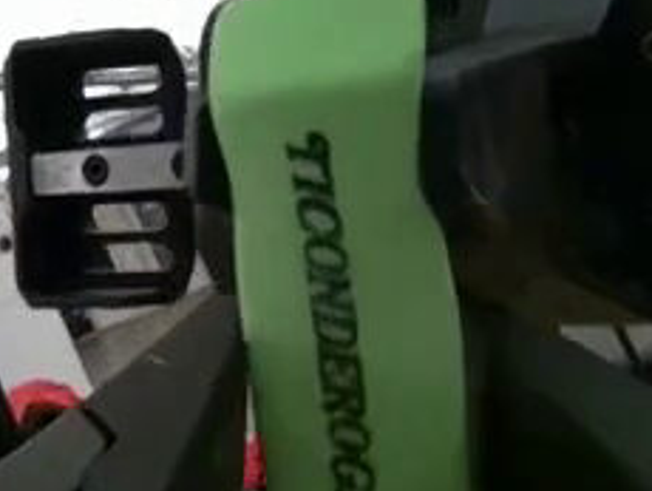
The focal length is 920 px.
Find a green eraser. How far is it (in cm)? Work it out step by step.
Location: (352, 316)
Edges: (240, 300), (448, 276)
Span in pixels = √((448 - 240)² + (300 - 276)²) = 209 px
Actual span ≈ 2.1 cm
Distance = focal length × actual span / span in pixels = 920 × 2.1 / 209 = 9.2 cm
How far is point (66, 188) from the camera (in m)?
0.190
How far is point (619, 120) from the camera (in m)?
0.144
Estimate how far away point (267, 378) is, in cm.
9.4
